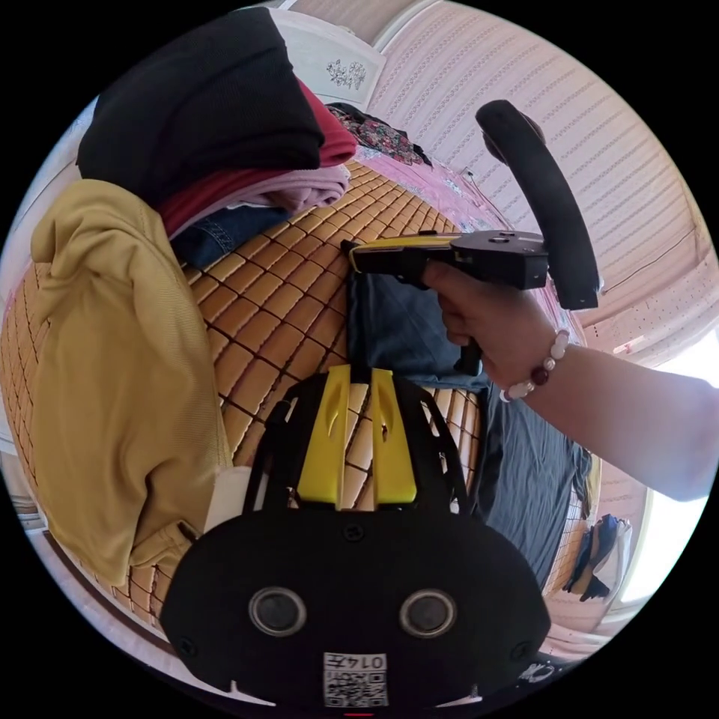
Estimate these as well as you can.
Question: Is the separation between point (448,227) and the camera under 600 mm? Return JSON.
Answer: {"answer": true}

Question: Who is nearer to the camera, the black short sleeve @ (398,322) or point (295,295)? Return JSON.
Answer: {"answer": "point (295,295)"}

Question: Is it the case that point (332,320) lies farther from the camera than point (325,498)? Return JSON.
Answer: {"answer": true}

Question: What's the camera's distance to point (513,475) in mm? Return JSON.
Answer: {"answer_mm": 240}

Question: Estimate how far from the lens point (430,344) is. Give it in mm. Return JSON.
Answer: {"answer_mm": 234}

Question: Distance of point (313,256) from the lens in mm? Return JSON.
Answer: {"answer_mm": 209}

